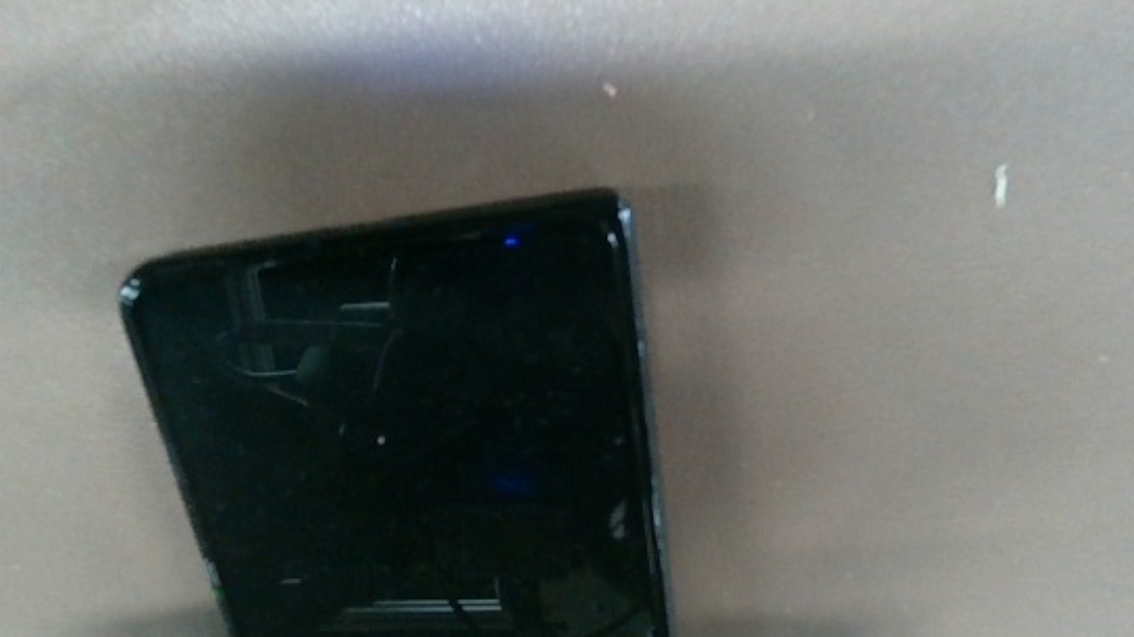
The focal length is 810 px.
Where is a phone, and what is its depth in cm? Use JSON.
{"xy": [404, 409], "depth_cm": 11.3}
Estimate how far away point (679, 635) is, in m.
0.143
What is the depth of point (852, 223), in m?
0.116
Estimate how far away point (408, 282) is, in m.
0.107
